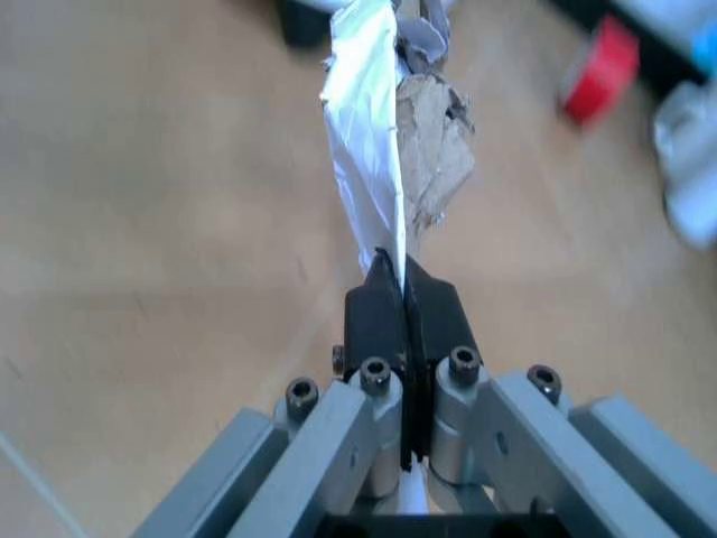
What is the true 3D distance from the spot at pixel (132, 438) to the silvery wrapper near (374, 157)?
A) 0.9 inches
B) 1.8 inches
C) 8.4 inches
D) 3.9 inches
C
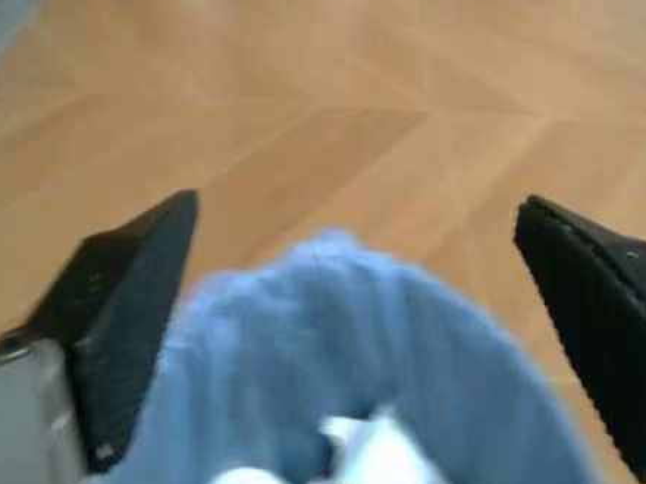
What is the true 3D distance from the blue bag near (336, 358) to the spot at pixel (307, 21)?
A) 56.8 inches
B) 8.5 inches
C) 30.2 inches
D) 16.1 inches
C
